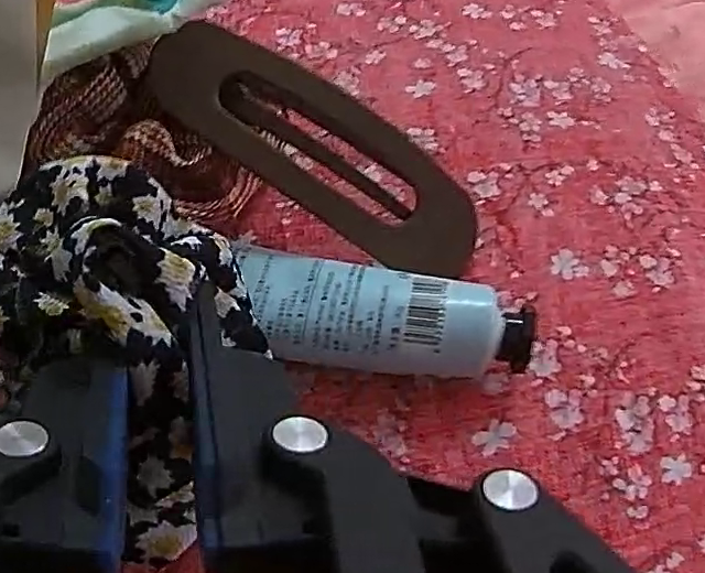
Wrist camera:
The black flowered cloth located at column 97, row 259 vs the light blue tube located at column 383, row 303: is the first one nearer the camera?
Yep.
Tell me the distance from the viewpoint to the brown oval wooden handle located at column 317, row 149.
0.183 m.
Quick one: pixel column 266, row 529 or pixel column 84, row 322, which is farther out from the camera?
Pixel column 84, row 322.
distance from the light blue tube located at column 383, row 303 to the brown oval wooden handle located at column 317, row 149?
0.047 m.
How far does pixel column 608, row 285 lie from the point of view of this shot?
0.202 m.
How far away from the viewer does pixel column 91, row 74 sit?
0.171 m.
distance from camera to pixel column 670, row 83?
0.264 m.
